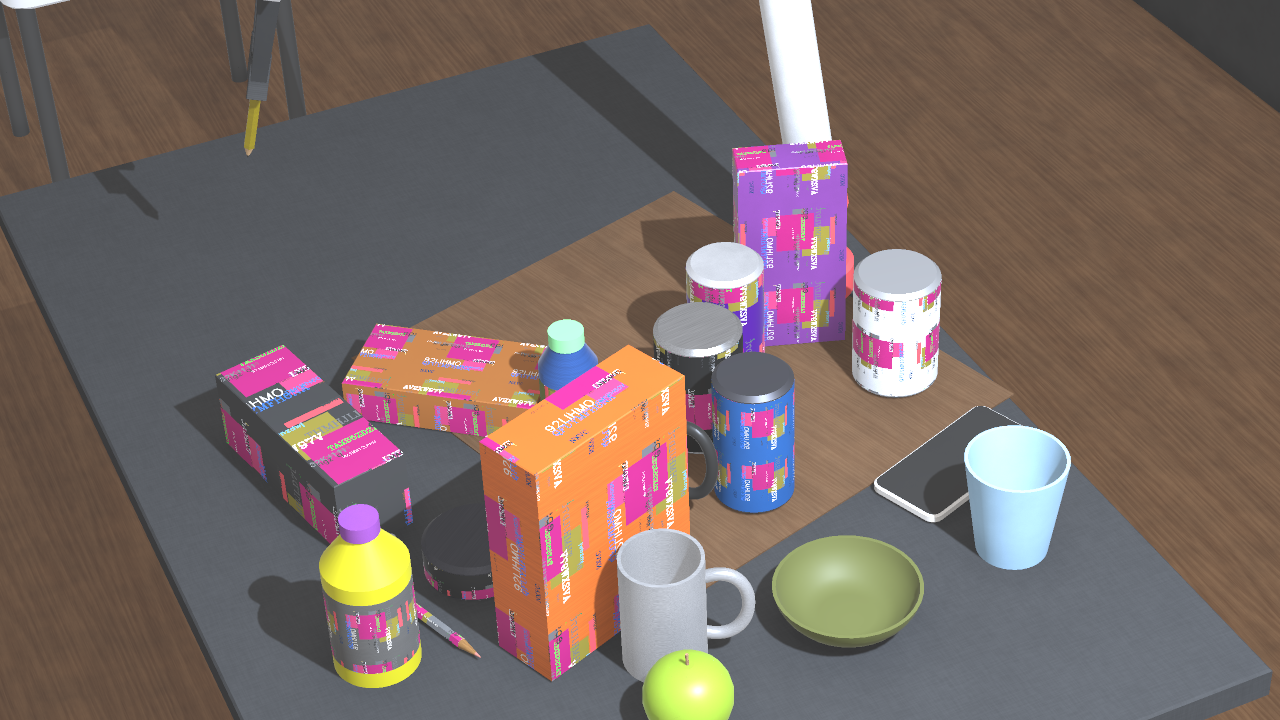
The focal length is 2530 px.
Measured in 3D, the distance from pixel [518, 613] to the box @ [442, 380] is 0.3 meters.
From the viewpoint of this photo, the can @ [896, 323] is 2.1 meters away.
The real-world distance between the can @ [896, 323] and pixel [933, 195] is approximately 1.9 meters.
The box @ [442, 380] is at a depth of 2.2 meters.
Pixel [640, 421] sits 1.9 meters from the camera.
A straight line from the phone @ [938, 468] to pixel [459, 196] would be 0.6 meters long.
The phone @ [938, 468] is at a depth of 2.1 meters.
